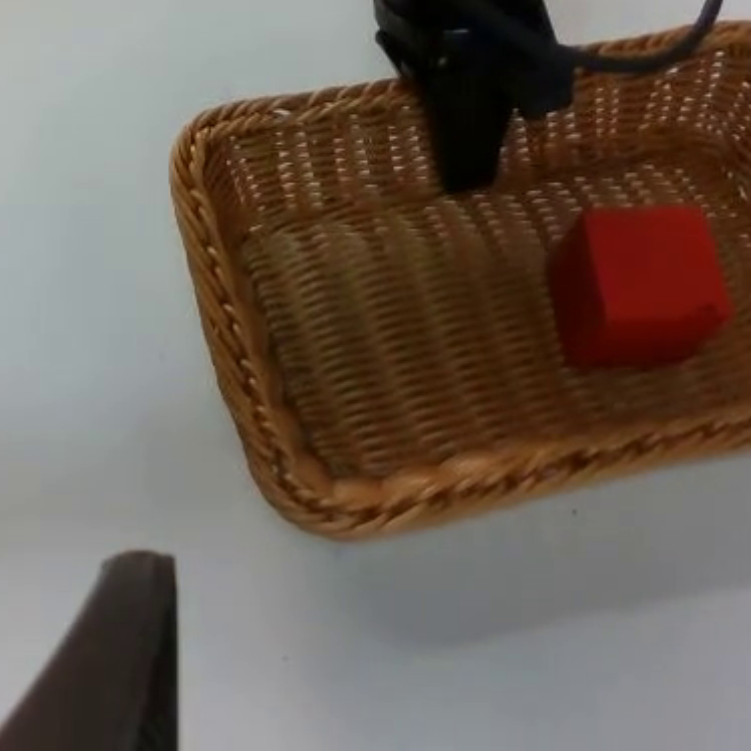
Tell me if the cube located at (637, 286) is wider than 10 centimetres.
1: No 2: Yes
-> 1
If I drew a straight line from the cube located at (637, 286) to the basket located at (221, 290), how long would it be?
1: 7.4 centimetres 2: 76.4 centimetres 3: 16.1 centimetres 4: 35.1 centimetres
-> 3
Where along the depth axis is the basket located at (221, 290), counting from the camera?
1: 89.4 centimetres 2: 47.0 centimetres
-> 2
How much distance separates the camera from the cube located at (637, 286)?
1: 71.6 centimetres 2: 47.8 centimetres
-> 2
